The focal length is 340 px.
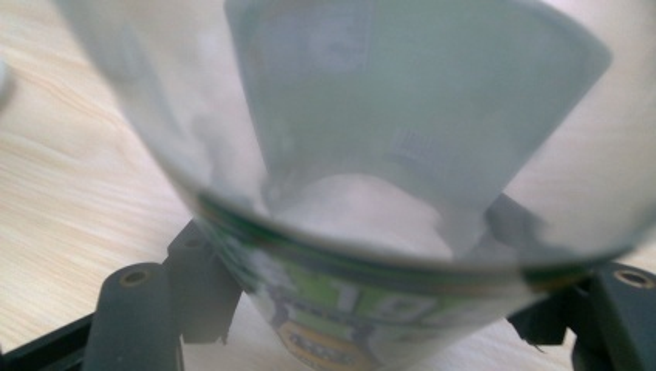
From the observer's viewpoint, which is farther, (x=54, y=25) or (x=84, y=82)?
(x=54, y=25)

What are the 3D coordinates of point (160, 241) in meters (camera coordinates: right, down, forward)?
(-0.073, 0.025, 0.147)

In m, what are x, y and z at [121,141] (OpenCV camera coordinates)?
(-0.111, -0.023, 0.180)

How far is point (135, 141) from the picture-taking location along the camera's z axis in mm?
180

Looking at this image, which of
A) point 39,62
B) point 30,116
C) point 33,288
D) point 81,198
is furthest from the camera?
point 39,62

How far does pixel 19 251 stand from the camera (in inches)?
5.67

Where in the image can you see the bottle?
[387, 155]

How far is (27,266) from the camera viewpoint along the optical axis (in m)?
0.140

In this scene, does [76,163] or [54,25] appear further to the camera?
[54,25]

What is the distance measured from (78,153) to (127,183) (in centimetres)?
3.7

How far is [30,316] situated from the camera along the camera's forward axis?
0.423 ft

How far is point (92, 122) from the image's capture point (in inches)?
7.38

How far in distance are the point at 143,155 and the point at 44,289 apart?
0.238 ft

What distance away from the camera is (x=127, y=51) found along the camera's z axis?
0.187 meters

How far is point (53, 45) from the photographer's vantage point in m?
0.227

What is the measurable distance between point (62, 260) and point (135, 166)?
0.173 ft

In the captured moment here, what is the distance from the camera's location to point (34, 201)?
6.22 inches

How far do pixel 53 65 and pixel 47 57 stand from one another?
0.011 meters
